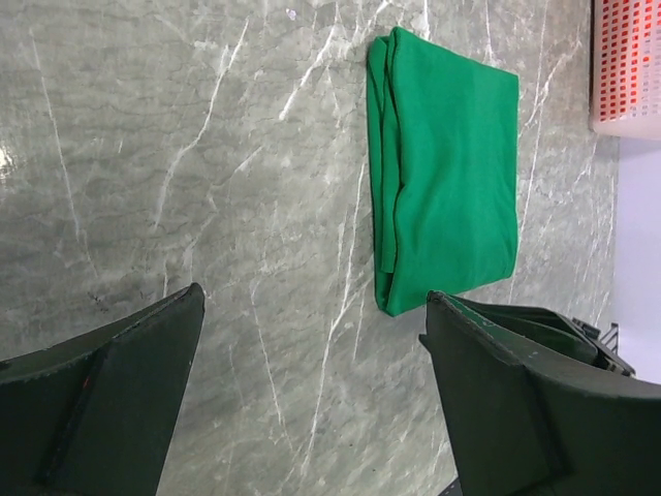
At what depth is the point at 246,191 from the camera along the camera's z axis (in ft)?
0.791

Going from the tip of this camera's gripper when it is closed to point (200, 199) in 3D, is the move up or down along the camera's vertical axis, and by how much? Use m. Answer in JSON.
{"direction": "up", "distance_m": 0.046}

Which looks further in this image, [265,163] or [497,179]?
[497,179]

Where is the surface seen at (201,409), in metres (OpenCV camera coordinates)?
(-0.073, 0.092, 0.232)

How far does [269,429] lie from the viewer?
265mm

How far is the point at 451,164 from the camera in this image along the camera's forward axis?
1.105ft

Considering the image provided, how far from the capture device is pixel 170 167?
0.210 m

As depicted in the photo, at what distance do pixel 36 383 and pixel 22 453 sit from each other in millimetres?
11

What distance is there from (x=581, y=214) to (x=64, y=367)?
2.424 ft

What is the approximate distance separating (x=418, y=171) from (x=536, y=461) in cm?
26.3

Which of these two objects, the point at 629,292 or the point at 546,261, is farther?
the point at 629,292

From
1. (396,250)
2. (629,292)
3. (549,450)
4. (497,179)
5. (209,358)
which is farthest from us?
(629,292)

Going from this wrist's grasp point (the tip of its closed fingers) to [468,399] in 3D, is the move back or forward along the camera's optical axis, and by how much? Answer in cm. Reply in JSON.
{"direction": "back", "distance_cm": 4.6}

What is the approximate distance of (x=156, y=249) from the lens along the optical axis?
20.9cm

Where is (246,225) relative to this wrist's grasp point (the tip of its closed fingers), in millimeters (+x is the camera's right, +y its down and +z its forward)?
(-44, -33, 93)

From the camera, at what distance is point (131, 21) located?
192 mm

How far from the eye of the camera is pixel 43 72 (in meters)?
0.171

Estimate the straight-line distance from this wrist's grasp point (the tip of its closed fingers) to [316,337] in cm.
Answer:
14.4

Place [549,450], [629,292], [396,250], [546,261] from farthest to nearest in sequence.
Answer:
[629,292]
[546,261]
[396,250]
[549,450]

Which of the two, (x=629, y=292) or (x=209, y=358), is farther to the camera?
(x=629, y=292)

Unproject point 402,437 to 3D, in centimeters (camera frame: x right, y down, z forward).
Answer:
(6.7, 17.0, 36.5)

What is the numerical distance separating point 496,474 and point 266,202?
7.76 inches

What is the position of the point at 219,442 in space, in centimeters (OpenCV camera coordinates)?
(-6.6, 11.5, 24.1)

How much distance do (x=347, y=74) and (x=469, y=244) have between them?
0.600 ft

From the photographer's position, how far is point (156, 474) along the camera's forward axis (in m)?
0.113

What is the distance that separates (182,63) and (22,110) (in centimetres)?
7.7

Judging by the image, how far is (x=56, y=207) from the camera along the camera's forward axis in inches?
7.00
